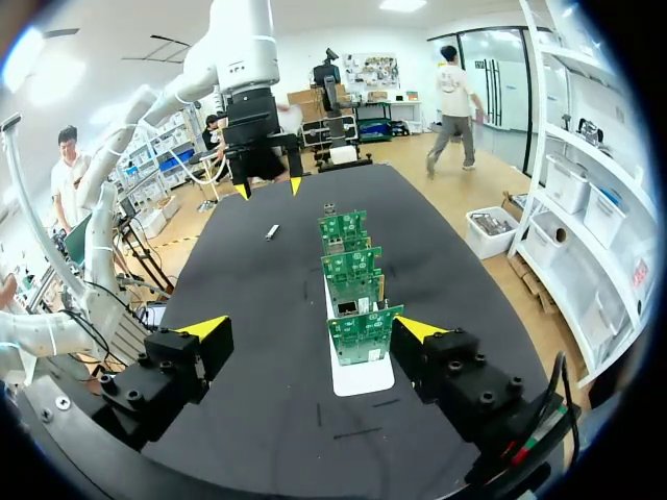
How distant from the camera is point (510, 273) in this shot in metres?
1.059

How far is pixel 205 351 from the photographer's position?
0.242ft

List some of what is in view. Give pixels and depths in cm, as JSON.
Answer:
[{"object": "boards", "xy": [354, 282], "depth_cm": 25.1}]

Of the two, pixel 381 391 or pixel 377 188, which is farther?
pixel 377 188

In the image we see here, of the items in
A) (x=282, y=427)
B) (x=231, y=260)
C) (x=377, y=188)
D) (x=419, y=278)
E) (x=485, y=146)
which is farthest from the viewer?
(x=485, y=146)

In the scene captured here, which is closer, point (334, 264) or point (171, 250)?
point (334, 264)

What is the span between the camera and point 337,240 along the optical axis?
30.6cm

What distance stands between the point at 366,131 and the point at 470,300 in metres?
3.916

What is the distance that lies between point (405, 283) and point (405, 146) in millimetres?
3579

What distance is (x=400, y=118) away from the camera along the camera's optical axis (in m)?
3.799

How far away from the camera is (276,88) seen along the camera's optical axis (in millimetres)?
3048

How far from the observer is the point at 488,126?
8.736 ft

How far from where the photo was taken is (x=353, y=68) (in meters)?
3.118

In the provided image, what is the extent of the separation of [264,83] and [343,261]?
0.917 feet

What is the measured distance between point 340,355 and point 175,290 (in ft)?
1.457

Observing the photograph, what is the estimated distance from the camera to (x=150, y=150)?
10.754 ft

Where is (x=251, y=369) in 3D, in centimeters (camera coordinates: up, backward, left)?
(-18.9, -28.2, 10.5)

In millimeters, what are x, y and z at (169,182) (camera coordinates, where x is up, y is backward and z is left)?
(1269, -3627, 3126)
